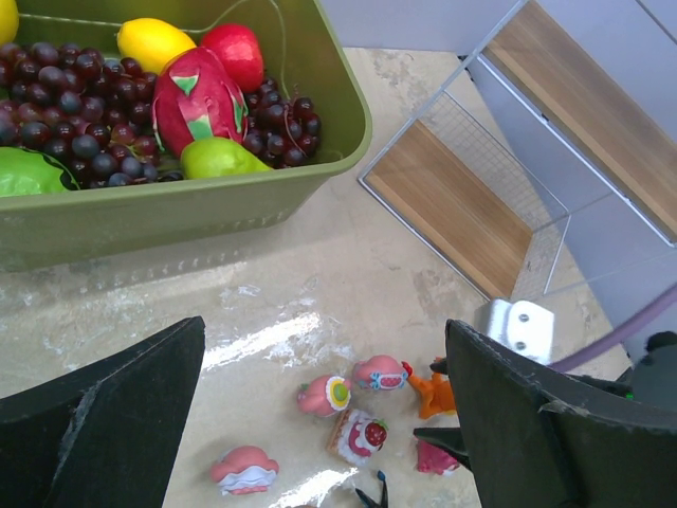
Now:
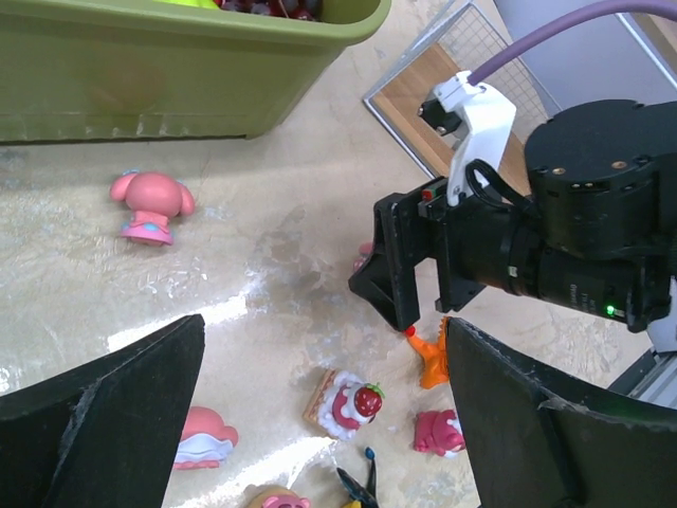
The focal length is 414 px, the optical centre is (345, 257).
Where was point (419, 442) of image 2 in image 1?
[421, 464]
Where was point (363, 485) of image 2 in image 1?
[377, 502]
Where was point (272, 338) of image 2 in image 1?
[297, 386]
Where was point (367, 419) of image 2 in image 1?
[376, 448]
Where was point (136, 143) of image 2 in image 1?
[186, 242]
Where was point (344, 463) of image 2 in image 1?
[361, 484]
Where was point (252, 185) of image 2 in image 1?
[273, 264]
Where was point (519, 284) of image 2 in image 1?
moved
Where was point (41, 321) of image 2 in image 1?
hidden
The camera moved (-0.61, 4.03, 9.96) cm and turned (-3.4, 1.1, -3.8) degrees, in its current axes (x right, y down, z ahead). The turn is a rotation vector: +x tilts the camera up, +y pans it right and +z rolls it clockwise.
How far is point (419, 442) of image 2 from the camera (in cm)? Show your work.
Same point in image 1: (421, 464)
Lens distortion: small
Corrected for the turn = (421, 464) rotated by (3.4, -1.1, 3.8) degrees = (398, 438)
Disparity in x = 398 - 419 = -21 px
Pixels from centre = 398 - 345 = 53 px
Depth = (focal length * move right - pixels from centre * move ahead) / disparity = (414 * (-0.61) - 53 * 9.96) / (-21) = (-252.54 - 527.88) / (-21) = -780.42 / (-21) = 37.2 cm
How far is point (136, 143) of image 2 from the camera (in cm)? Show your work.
Same point in image 1: (186, 242)
Lens distortion: small
Corrected for the turn = (186, 242) rotated by (3.4, -1.1, 3.8) degrees = (178, 206)
Disparity in y = 206 - 143 = 63 px
Pixels from centre = 206 - 257 = -51 px
Depth = (focal length * move down - pixels from centre * move ahead) / disparity = (414 * 4.03 - (-51) * 9.96) / 63 = (1668.42 - (-507.96)) / 63 = 2176.38 / 63 = 34.5 cm
